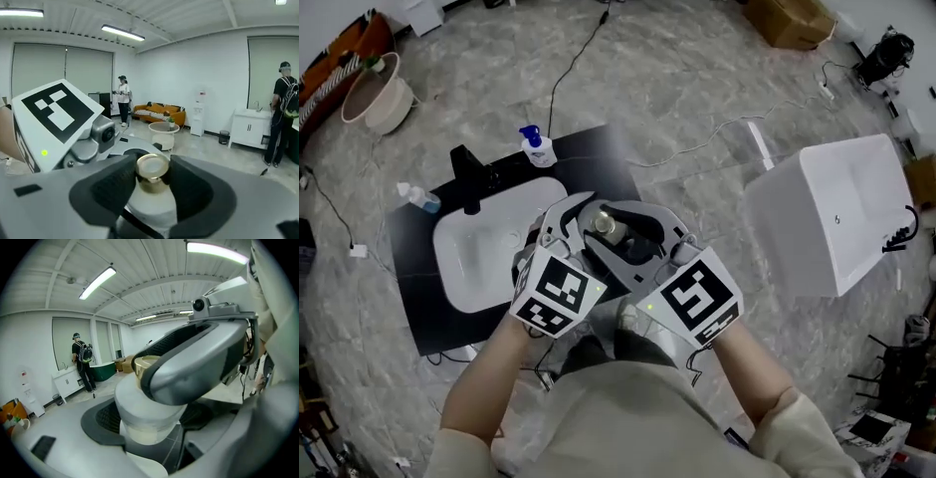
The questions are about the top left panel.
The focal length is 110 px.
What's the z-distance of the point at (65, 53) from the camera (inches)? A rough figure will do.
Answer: About 118in from the camera.
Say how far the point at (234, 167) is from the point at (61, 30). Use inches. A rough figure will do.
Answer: 216in
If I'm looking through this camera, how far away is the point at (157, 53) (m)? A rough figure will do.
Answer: Estimated at 3.79m.
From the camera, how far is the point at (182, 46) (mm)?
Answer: Maybe 3025mm.
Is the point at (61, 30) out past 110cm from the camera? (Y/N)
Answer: Y
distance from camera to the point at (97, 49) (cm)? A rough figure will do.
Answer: Estimated at 353cm.
